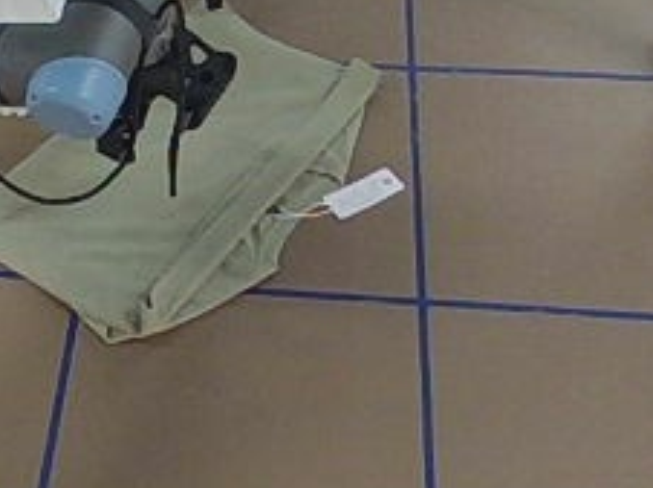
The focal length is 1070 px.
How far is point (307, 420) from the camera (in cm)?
114.6
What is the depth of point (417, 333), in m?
1.211
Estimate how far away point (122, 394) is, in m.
1.160
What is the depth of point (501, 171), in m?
1.350
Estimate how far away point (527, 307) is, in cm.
123.1
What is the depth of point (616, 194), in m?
1.331
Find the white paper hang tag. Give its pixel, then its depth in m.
(365, 192), 1.328 m
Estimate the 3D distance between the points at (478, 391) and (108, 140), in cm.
48.1
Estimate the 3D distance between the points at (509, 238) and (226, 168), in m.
0.358
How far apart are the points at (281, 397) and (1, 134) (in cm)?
53.2
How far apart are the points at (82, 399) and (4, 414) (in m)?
0.085
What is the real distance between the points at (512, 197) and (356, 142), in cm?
20.8
